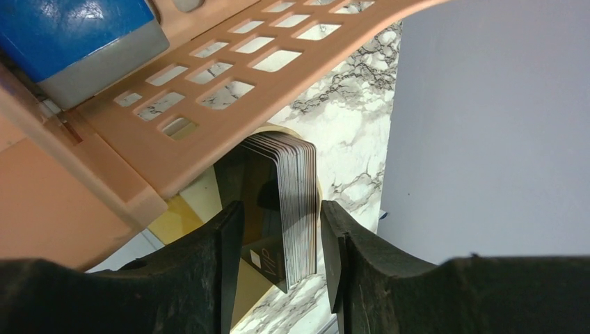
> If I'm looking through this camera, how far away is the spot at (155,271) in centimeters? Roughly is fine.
approximately 6 centimeters
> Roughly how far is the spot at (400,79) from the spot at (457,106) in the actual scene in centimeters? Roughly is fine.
approximately 7 centimeters
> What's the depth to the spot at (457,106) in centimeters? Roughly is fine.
approximately 30 centimeters
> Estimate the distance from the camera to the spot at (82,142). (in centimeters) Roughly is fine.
approximately 9 centimeters
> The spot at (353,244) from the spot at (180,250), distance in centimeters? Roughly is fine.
approximately 5 centimeters
